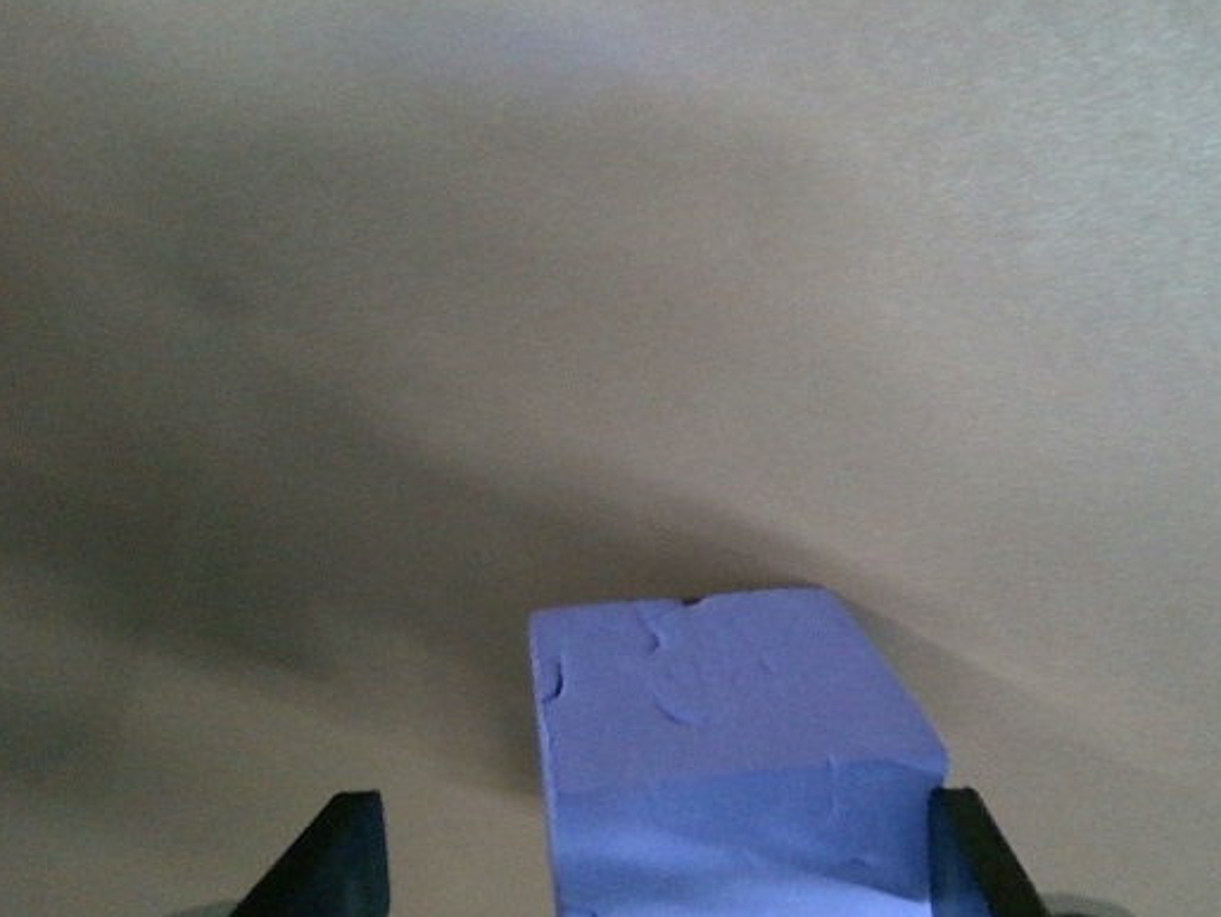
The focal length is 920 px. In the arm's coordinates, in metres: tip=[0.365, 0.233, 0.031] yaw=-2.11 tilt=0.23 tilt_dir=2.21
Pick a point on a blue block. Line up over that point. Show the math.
Blue block: at (742, 763)
Going straight down, the gripper lands at: (657, 804)
Offset right in the picture ≈ 0.016 m
Offset up in the picture ≈ 0.024 m
Picture right, in the arm's axes = (cos(yaw), sin(yaw)) = (cos(-2.11), sin(-2.11)) = (-0.513, -0.858)
Picture up, in the arm's axes = (-sin(yaw), cos(yaw)) = (0.858, -0.513)
Move = offset right · picture right + offset up · picture up = 0.016 · (-0.513, -0.858) + 0.024 · (0.858, -0.513) = (0.012, -0.026) m
Goal = tip + move = (0.365, 0.233) + (0.012, -0.026) = (0.377, 0.207) m
Length of the move = √(0.012² + (-0.026)²) = 0.029 m
Lined up already (within 0.02 m)? 0.029 ≥ 0.02, so no
